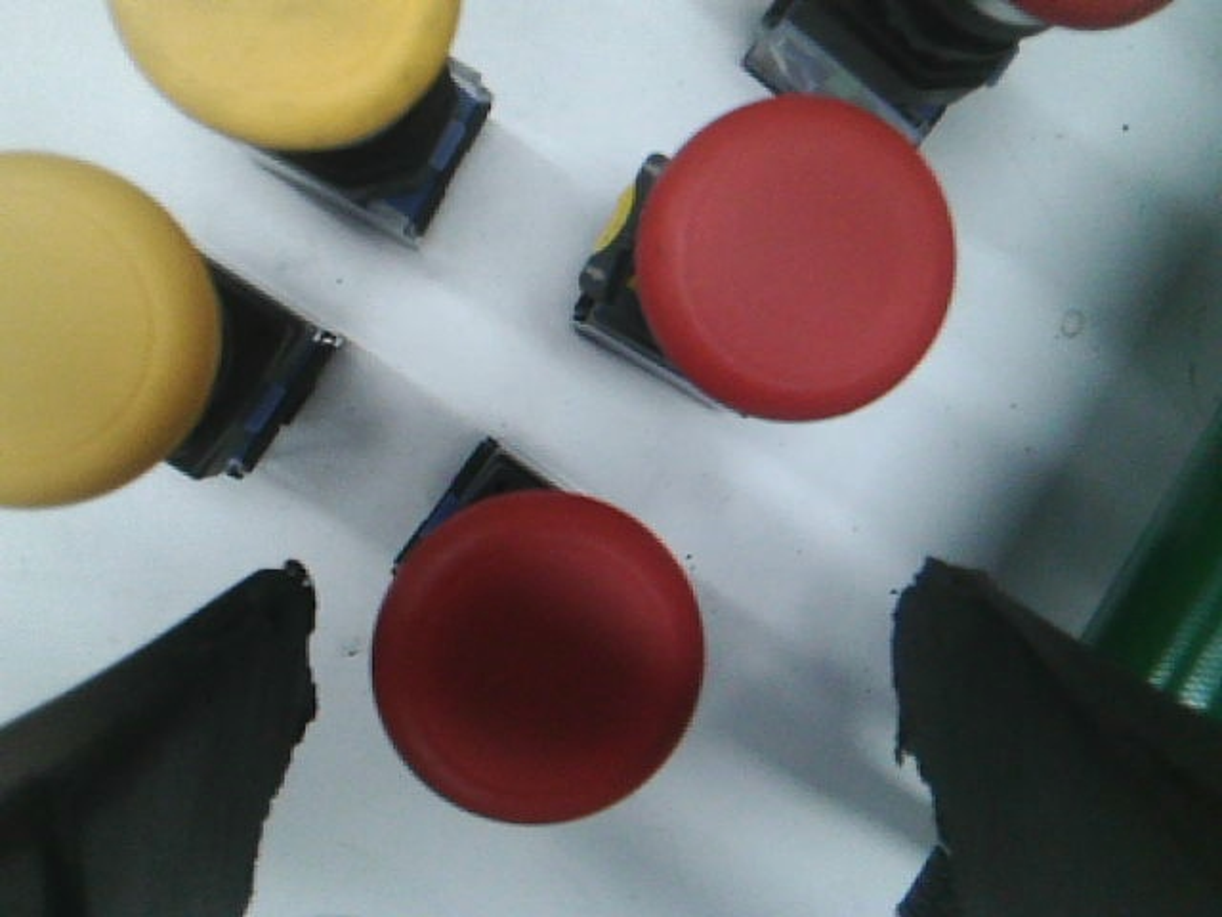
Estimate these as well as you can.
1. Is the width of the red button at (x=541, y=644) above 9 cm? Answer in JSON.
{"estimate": false}
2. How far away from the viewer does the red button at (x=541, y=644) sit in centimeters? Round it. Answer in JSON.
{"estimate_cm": 11}
